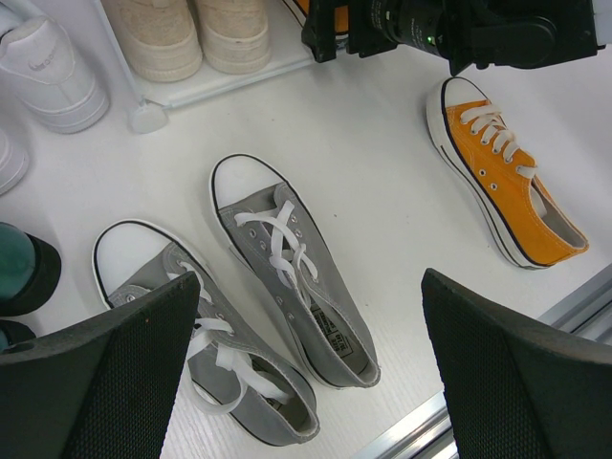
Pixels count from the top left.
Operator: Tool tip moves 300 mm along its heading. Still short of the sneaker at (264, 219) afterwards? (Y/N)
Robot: N.
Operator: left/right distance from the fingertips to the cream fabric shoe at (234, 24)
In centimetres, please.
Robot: Left 7.7 cm.
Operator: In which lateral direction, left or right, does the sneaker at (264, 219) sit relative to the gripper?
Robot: Left.
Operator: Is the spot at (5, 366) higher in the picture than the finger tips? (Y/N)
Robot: N.
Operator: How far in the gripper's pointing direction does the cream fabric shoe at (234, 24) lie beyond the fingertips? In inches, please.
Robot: Roughly 13.1 in.
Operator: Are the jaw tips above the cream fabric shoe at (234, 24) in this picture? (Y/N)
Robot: N.
